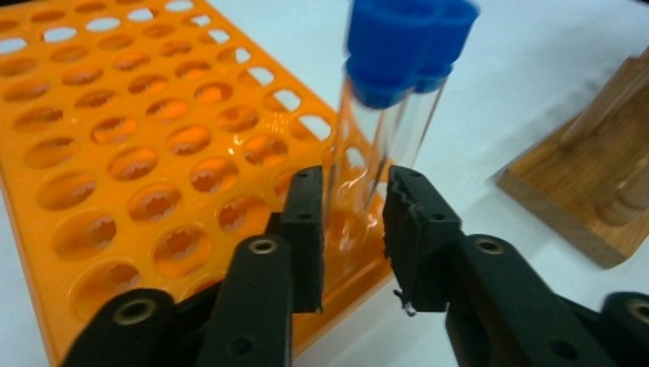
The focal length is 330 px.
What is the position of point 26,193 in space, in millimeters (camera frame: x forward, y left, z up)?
(113, 102, -3)

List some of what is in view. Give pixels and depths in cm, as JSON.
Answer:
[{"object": "orange rack", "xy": [138, 168], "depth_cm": 12.8}, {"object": "wooden rack", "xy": [582, 207], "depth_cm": 17.0}]

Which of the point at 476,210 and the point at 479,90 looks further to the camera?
the point at 479,90

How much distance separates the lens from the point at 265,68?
0.560 feet

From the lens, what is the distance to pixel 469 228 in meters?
0.175

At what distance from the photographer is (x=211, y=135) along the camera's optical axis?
0.451ft

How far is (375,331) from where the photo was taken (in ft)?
0.459

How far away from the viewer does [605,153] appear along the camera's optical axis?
19.7cm

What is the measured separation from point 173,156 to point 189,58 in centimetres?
6.8

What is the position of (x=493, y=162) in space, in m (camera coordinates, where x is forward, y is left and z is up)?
(0.207, -0.106, 0.013)

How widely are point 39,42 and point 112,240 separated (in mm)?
138

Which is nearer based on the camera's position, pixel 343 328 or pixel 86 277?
pixel 86 277

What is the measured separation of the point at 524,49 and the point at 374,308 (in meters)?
0.283

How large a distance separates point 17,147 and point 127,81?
0.051m

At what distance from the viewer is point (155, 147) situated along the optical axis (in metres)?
0.131

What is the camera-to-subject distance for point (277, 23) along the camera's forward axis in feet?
0.970

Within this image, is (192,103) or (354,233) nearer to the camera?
(354,233)

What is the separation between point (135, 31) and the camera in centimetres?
18.3
